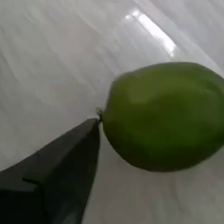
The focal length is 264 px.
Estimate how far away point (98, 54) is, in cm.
13.2
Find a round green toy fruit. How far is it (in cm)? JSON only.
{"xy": [170, 114], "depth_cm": 9.2}
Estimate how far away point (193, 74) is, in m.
0.097
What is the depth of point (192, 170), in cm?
12.8
